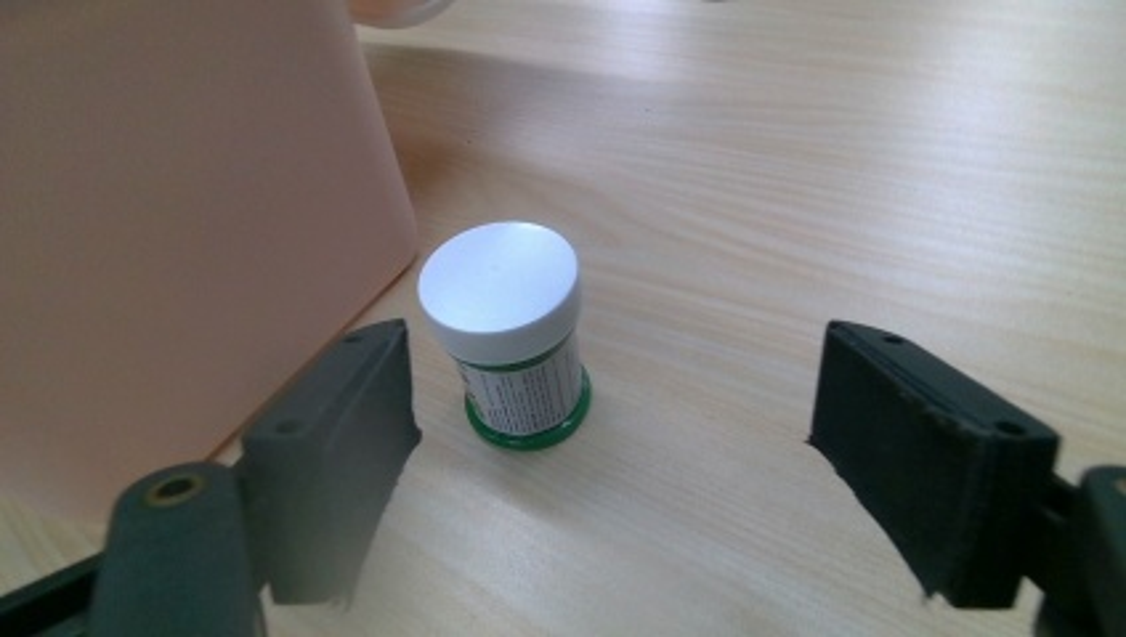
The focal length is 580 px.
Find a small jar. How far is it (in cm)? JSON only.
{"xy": [497, 282], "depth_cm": 13.9}
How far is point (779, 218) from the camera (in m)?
0.23
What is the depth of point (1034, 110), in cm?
25.9
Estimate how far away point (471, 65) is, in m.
0.36
